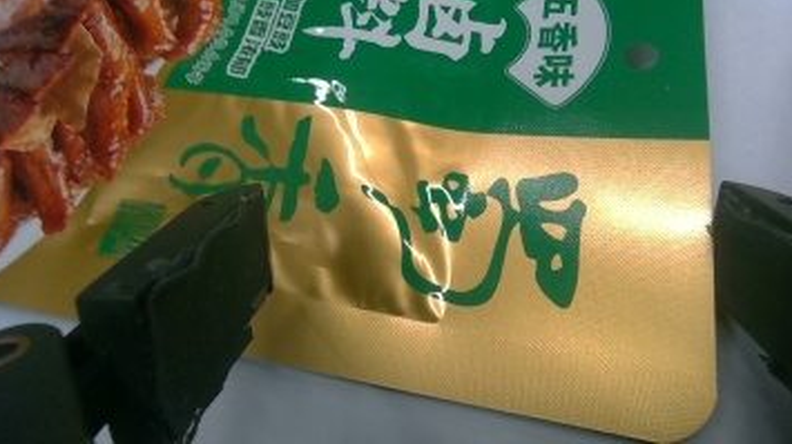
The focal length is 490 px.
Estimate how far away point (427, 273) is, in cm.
10.2
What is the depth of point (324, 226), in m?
0.11
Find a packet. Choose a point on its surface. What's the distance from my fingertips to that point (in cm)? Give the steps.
Where the fingertips would meet: at (483, 203), depth ≈ 11.2 cm
Packet: at (442, 76), depth ≈ 12.2 cm
Forward = object depth - fingertip depth = 12.2 - 11.2 = 1.0 cm
Right of the fingertips ≈ -0.9 cm
Down from the fingertips ≈ -3.1 cm
Straight-line distance = √(forward² + right² + down²) = √(1.0² + (-0.9)² + (-3.1)²) = 3.4 cm
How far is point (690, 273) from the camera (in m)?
0.10
